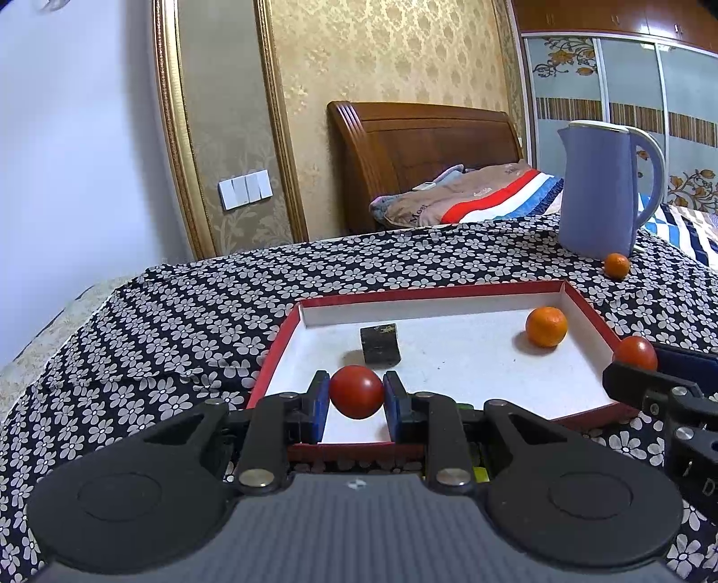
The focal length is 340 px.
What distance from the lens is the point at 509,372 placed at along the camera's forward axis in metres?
0.28

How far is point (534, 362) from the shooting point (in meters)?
0.28

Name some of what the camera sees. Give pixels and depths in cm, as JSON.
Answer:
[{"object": "red tomato", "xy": [356, 396], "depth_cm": 13.4}, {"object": "red-rimmed white tray", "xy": [430, 292], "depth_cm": 36.2}, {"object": "dark cut cylinder", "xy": [380, 344], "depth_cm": 30.2}, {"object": "orange", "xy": [545, 326], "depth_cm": 28.6}]

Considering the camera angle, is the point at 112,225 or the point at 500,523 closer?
the point at 500,523

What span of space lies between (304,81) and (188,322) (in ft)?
3.41

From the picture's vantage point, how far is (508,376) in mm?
275

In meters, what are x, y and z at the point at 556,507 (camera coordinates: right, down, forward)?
(0.036, 0.038, 0.044)

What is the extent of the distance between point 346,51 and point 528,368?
4.642 ft

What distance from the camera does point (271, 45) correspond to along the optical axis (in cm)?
86.1

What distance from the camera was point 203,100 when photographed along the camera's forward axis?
80.0 centimetres

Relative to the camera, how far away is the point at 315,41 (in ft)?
3.35

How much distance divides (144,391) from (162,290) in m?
0.30

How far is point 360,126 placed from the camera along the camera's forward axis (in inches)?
46.97

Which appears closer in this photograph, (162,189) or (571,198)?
(571,198)

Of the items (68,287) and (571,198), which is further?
(68,287)

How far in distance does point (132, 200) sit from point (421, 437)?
1.05m

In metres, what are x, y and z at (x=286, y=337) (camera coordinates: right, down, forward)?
(-0.069, 0.038, 0.330)

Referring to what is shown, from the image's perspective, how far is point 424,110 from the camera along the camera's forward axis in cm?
147.8
